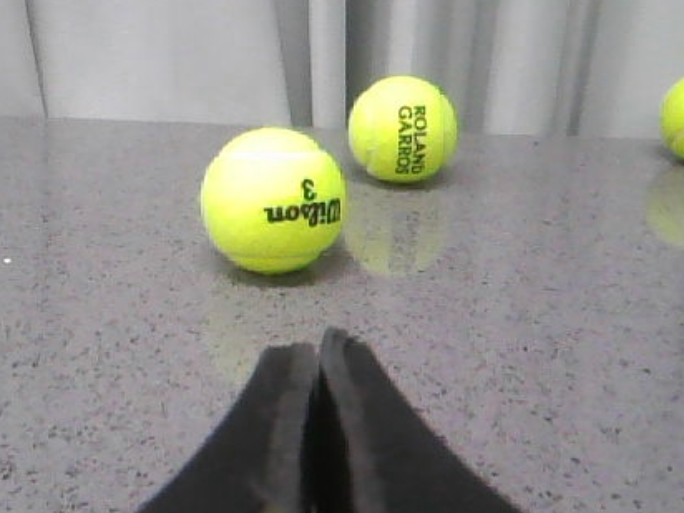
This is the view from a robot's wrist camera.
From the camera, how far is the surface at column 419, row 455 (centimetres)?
Approximately 8.7 cm.
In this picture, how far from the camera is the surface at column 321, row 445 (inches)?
Roughly 4.3 in.
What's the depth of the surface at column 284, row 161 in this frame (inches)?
It's roughly 14.0 in from the lens.
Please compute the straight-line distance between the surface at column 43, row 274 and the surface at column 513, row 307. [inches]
Approximately 8.5 in.
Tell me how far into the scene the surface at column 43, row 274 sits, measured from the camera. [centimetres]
It's about 37.6 cm away.
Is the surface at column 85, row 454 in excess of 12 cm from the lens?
Yes
